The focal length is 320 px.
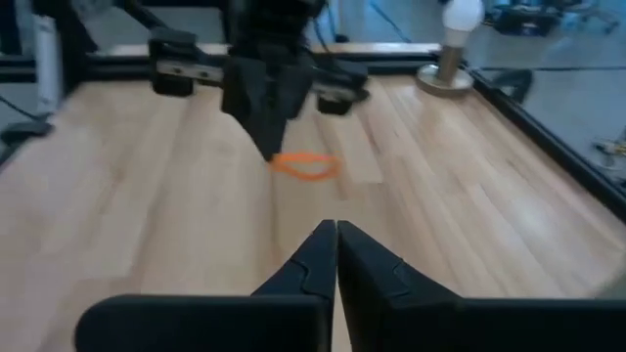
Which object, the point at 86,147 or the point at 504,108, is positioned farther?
the point at 504,108

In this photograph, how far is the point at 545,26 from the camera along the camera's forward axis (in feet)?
11.766

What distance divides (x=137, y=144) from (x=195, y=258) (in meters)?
0.222

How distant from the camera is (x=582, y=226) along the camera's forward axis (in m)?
0.349

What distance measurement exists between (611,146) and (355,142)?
235.8cm

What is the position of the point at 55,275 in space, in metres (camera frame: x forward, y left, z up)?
(0.284, 0.231, -0.089)

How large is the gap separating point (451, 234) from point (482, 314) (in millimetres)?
332

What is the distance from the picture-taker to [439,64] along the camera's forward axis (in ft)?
1.886

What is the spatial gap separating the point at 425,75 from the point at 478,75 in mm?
100

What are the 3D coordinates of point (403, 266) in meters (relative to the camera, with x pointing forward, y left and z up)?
(0.070, -0.021, -0.020)

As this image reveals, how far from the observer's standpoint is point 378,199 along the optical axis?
0.371 meters

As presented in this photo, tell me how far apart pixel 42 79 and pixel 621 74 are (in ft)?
13.153

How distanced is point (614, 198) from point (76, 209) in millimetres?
614

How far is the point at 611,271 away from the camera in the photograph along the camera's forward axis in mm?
305

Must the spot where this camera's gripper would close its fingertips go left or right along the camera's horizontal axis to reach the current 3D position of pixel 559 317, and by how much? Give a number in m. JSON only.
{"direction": "right", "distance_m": 0.017}

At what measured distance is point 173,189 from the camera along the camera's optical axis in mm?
372

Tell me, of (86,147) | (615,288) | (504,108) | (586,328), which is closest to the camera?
(586,328)

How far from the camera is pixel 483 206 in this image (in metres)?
0.367

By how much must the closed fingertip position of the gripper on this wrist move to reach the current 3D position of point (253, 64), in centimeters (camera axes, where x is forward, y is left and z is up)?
(13.4, 5.4, 10.6)

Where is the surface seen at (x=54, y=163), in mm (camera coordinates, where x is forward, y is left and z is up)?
(398, 325, 18)

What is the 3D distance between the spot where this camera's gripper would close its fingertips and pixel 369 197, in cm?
27.1

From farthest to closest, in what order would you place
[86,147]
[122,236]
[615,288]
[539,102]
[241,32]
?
[539,102] → [86,147] → [122,236] → [241,32] → [615,288]

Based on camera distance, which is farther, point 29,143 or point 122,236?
point 29,143

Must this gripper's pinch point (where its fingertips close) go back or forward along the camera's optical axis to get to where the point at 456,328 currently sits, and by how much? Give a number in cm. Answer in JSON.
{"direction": "back", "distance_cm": 7.4}

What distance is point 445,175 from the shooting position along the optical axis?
0.407 meters

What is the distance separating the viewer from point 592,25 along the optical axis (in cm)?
379.1

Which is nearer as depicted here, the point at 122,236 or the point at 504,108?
the point at 122,236
